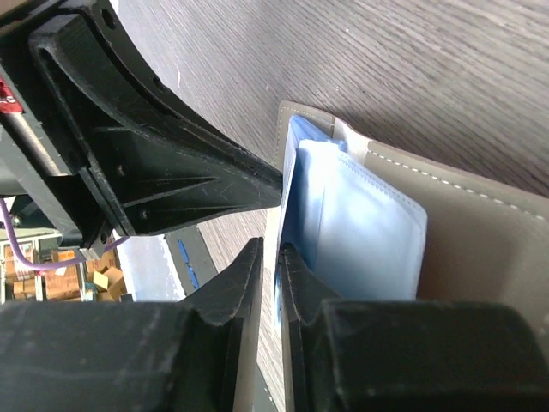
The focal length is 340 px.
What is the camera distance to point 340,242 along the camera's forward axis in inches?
4.94

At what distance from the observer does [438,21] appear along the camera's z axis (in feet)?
0.35

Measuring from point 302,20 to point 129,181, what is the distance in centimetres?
11.4

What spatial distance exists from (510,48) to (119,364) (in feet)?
0.38

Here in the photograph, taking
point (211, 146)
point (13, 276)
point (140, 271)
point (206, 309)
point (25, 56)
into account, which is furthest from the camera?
point (13, 276)

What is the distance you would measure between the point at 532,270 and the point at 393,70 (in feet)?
0.26

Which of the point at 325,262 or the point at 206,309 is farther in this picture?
the point at 325,262

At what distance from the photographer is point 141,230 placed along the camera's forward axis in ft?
0.56

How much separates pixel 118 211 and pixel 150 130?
0.05 metres

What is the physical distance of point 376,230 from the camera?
11.4 centimetres

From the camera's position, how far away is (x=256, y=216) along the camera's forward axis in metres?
0.23

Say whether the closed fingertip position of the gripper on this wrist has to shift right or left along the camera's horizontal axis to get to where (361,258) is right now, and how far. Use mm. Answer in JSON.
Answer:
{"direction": "right", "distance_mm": 33}

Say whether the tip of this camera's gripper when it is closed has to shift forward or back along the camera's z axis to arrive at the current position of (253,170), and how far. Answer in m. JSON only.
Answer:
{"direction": "forward", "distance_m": 0.018}

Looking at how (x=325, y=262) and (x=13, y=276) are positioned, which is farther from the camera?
(x=13, y=276)

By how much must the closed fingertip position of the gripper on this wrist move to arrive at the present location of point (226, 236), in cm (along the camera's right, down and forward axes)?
(-3.8, 0.7, 12.7)

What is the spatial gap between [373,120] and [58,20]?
119 mm

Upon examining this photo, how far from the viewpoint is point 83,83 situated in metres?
0.11

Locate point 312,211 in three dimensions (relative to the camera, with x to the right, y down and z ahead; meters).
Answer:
(0.014, 0.002, 0.132)

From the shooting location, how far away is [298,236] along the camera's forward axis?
0.454 ft

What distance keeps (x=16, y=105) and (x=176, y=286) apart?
1.140 feet

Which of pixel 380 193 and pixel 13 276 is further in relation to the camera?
pixel 13 276

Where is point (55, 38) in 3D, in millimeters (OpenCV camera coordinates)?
(-70, -53, 105)

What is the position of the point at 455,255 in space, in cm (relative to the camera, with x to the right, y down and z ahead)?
(5.6, 1.5, 10.4)

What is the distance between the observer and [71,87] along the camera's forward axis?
0.394ft

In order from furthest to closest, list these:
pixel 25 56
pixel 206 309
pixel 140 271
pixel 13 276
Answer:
pixel 13 276
pixel 140 271
pixel 25 56
pixel 206 309

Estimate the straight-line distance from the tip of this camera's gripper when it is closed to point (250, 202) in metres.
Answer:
0.04

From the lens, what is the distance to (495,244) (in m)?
0.09
